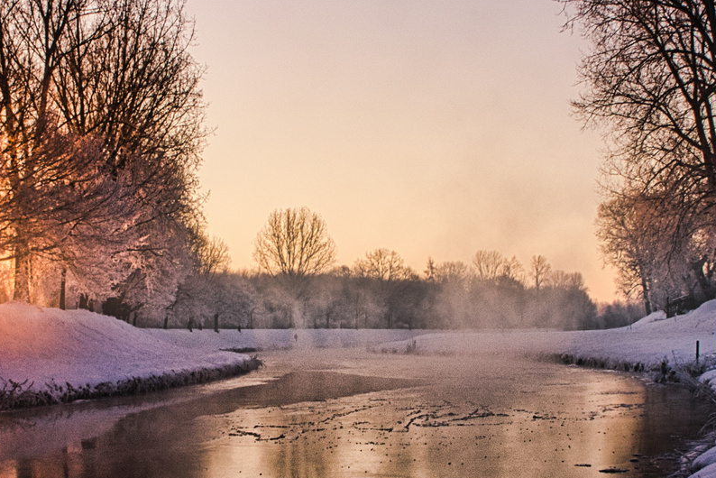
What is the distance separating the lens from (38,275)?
32875 mm

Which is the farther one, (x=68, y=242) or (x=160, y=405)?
(x=68, y=242)

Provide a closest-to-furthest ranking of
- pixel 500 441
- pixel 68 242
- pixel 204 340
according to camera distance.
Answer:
pixel 500 441 < pixel 68 242 < pixel 204 340

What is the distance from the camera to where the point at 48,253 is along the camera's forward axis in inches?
1068

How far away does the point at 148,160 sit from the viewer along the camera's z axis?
33.8 metres

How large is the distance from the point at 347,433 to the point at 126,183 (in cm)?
1757

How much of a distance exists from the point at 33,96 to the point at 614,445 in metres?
23.8

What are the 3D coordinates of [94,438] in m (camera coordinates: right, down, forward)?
(-4.92, 3.69, 15.97)

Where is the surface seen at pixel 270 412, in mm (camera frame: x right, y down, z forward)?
(-2053, 4001, 20124)

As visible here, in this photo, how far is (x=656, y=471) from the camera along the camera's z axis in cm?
1143

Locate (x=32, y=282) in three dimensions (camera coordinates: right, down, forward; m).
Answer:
(-14.31, 1.90, 37.06)

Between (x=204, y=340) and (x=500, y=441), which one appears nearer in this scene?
(x=500, y=441)

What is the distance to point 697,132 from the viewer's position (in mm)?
32044

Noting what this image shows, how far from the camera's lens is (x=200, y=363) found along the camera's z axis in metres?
32.0

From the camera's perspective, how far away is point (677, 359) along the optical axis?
26.2 metres

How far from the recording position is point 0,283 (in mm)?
49422

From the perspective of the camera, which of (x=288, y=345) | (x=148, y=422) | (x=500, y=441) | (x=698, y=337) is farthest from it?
(x=288, y=345)

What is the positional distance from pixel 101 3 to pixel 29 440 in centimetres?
2086

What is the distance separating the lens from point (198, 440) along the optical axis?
1560 centimetres

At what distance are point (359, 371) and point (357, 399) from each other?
12581mm

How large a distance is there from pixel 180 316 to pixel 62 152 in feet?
158

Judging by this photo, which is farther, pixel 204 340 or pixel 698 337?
pixel 204 340

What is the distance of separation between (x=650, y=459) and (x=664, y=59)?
66.2 feet
